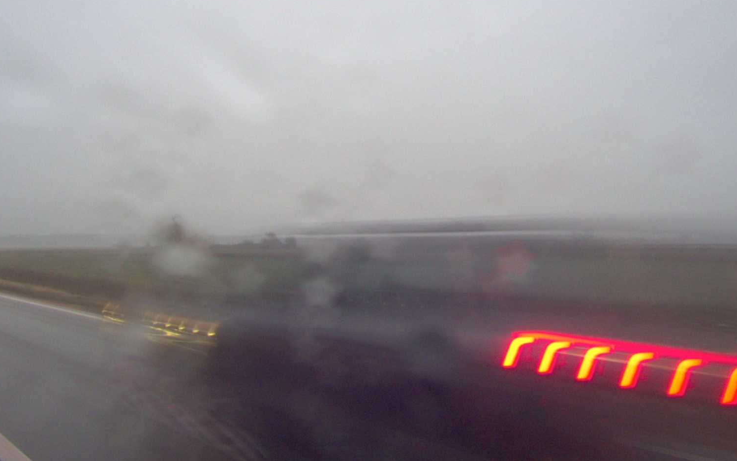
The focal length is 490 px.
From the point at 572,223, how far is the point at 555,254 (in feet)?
0.68

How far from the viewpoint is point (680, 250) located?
1.98 meters

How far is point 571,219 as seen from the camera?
2157mm

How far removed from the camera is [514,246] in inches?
85.8

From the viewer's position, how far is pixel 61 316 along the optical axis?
10.7 meters

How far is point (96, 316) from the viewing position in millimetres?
11247

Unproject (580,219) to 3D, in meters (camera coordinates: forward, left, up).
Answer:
(2.13, -0.90, 0.04)

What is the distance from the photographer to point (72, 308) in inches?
496

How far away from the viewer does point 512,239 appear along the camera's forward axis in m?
2.17

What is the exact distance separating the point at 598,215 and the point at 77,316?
1159cm

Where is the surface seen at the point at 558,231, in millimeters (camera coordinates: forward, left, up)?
(2303, -875, -3)

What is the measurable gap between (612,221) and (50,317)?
11856 millimetres

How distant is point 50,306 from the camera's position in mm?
13162

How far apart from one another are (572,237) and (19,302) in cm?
1611

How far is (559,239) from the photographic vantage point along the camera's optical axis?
8.08 feet

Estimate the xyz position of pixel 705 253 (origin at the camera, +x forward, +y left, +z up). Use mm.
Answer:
(1766, -1180, -79)

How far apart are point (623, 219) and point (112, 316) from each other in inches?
477
